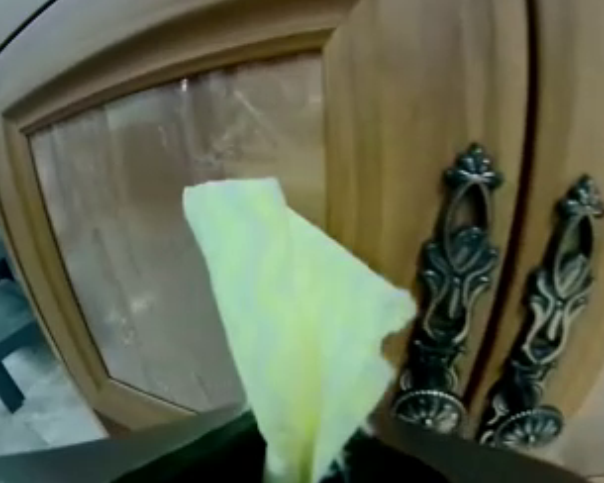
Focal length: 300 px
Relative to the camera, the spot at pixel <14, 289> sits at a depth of 89cm.
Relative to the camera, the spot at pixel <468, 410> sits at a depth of 9cm.
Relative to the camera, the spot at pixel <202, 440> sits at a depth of 7cm.
